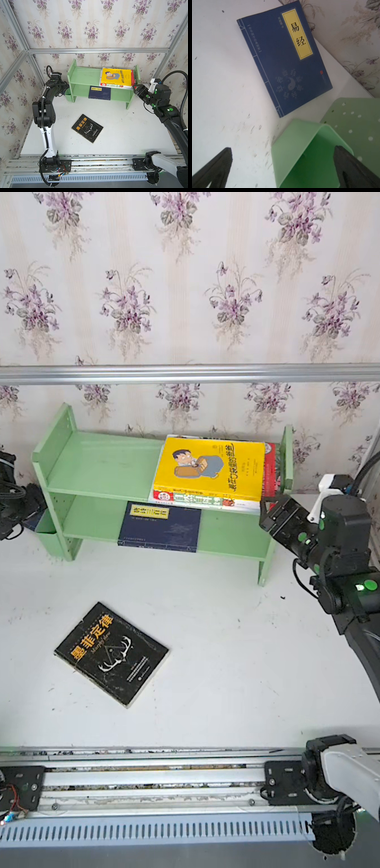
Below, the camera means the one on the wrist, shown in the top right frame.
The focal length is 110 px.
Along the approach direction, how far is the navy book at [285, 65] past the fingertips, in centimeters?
14.9 centimeters.
